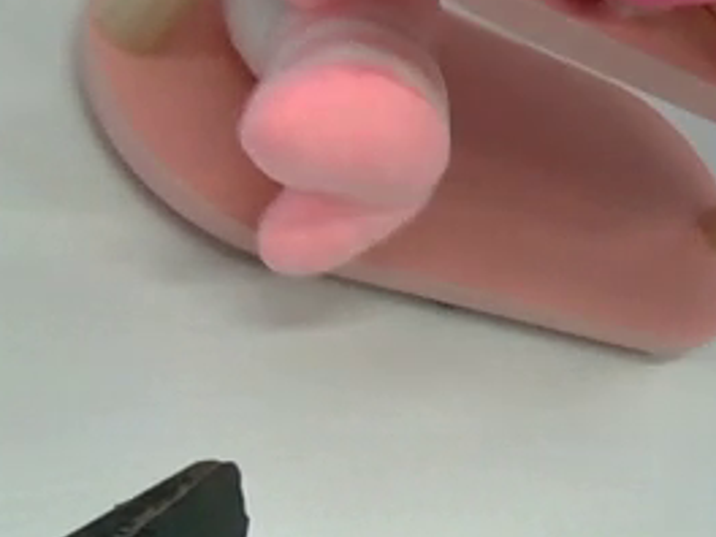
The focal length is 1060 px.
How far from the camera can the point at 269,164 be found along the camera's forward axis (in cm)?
37.3

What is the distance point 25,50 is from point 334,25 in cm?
15.3

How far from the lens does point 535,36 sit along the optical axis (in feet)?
1.145

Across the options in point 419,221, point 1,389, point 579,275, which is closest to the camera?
point 1,389

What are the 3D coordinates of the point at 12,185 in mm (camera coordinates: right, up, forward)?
(-131, 31, 438)

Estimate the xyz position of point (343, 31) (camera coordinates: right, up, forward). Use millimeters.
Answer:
(-4, 82, 386)

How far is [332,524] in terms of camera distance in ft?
1.417

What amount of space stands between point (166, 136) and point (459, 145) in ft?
0.508

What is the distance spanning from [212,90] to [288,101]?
122 millimetres

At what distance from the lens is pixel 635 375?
57.2 cm

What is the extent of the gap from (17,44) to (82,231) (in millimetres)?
88

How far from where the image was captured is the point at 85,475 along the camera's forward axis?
1.291 feet

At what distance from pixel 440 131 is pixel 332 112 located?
1.71 inches

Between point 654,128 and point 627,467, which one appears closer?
point 627,467

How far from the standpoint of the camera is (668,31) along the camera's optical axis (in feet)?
1.223

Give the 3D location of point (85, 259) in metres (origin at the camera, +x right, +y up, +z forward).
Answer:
(-0.104, 0.003, 0.438)

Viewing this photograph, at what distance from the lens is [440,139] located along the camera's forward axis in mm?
388

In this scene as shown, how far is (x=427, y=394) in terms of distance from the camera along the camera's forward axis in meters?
0.490

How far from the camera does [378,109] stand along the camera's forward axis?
14.55 inches

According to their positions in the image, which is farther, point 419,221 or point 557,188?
point 557,188

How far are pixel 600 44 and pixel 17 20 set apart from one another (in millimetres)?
255

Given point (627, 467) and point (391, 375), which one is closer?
point (391, 375)

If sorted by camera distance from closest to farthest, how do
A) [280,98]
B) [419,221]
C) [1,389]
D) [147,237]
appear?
[280,98], [1,389], [147,237], [419,221]
